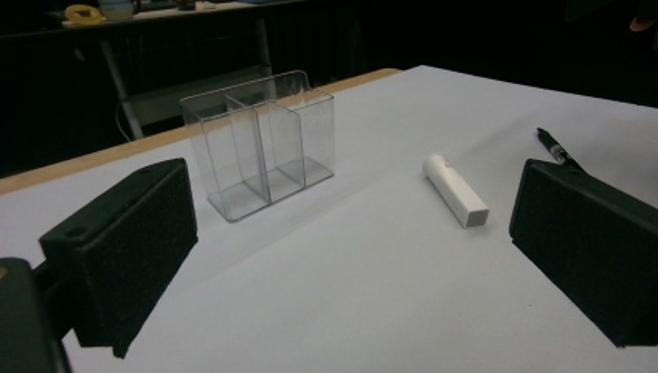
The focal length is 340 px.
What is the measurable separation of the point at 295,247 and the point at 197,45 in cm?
221.6

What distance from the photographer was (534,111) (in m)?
0.490

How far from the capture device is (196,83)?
1872 mm

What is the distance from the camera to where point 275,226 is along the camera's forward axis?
30.4 cm

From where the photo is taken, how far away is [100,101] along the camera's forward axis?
1.642 m

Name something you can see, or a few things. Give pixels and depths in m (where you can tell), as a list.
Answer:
- black pen (556, 145): 0.380 m
- clear divided organizer (264, 153)
- short white tube (455, 190): 0.299 m

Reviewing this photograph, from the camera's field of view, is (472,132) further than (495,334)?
Yes

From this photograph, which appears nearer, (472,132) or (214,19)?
(472,132)

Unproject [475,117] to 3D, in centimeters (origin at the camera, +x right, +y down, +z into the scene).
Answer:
(21.1, -10.0, 48.3)

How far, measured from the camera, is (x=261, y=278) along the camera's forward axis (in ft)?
0.830

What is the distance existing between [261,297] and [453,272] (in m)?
0.141

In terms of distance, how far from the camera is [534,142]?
0.410 metres

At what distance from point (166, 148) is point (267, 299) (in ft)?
1.015

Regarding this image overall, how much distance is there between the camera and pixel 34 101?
60.91 inches

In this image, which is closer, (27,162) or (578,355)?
(578,355)

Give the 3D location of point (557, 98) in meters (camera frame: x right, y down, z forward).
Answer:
(0.359, -0.138, 0.524)

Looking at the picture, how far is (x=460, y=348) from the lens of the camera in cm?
19.9

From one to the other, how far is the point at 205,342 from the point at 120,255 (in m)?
0.173
